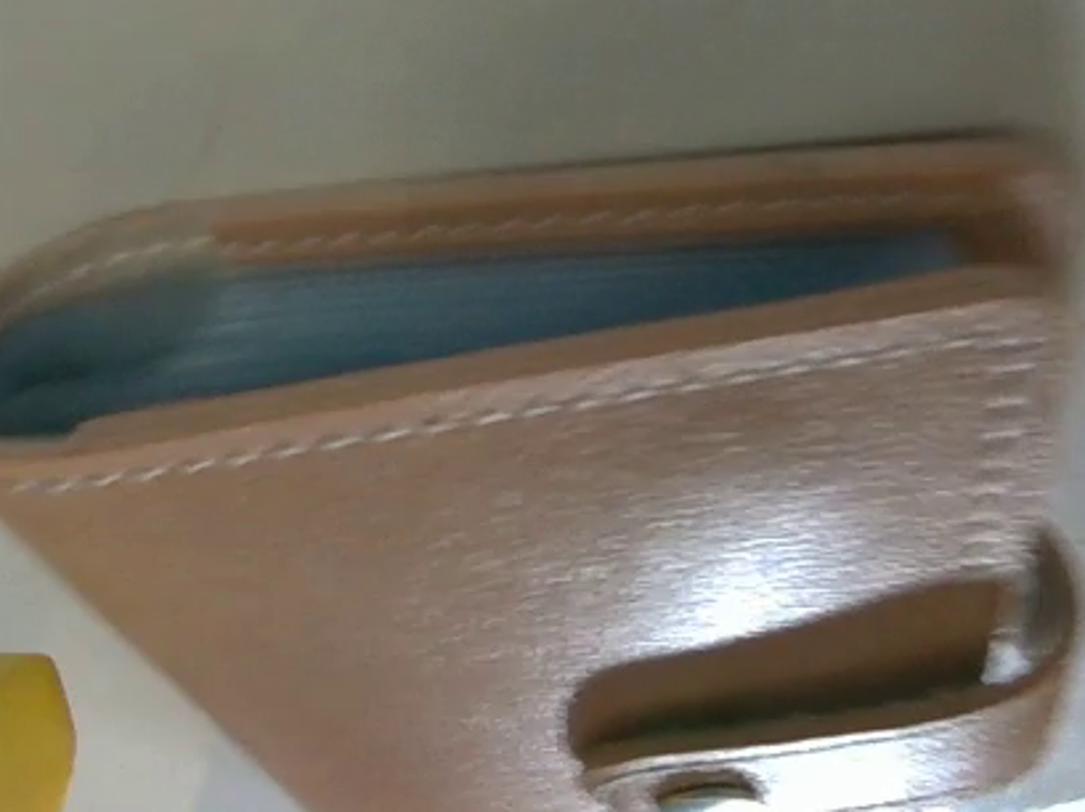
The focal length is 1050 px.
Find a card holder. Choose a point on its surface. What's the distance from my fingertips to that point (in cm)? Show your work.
Where the fingertips would meet: pixel (585, 709), depth ~ 9.4 cm
Card holder: pixel (571, 516), depth ~ 7.0 cm
Ahead = object depth - fingertip depth = 7.0 - 9.4 = -2.4 cm
Right of the fingertips ~ -0.1 cm
Down from the fingertips ~ -2.2 cm
Total distance = sqrt(ahead**2 + right**2 + down**2) = sqrt((-2.4)**2 + (-0.1)**2 + (-2.2)**2) = 3.3 cm
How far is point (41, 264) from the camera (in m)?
0.075
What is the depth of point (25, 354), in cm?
7.4
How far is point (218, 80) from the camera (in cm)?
6.6
